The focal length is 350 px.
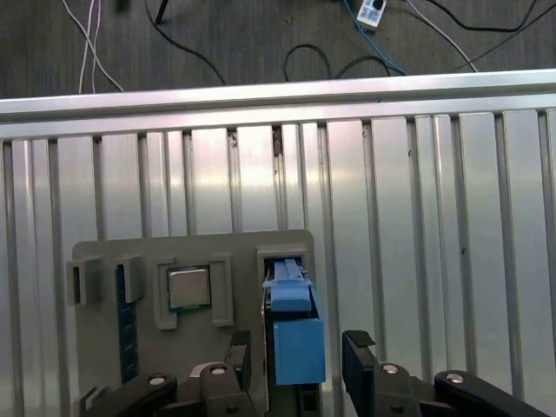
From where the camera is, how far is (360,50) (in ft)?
3.811

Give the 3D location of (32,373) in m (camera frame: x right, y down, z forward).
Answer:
(-0.214, 0.142, 0.300)

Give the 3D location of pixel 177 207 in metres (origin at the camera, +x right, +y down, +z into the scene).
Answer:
(-0.087, -0.005, 0.304)

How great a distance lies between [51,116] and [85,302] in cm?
17.2

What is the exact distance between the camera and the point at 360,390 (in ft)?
0.383

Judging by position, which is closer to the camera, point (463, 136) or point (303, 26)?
point (463, 136)

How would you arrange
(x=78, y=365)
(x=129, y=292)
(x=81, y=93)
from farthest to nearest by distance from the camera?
(x=81, y=93)
(x=78, y=365)
(x=129, y=292)

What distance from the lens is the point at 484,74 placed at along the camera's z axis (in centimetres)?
30.6

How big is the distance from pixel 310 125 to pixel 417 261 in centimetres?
15.4

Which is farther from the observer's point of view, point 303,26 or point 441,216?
point 303,26

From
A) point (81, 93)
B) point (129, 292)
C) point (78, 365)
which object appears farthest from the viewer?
point (81, 93)

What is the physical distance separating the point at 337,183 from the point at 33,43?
1.349 metres

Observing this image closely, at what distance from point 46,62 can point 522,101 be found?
1382mm

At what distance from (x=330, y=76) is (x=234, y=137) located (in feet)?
3.146

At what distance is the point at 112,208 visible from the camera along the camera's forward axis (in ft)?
0.998

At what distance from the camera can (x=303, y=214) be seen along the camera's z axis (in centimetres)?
30.6

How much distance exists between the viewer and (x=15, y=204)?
0.304 metres

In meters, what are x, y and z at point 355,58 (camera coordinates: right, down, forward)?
(0.270, -0.521, 1.161)

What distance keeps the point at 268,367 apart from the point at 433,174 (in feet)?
0.779

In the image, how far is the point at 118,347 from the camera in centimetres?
29.0

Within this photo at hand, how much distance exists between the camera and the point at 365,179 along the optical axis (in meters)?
0.306

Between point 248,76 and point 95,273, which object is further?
point 248,76

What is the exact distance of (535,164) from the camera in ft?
1.005
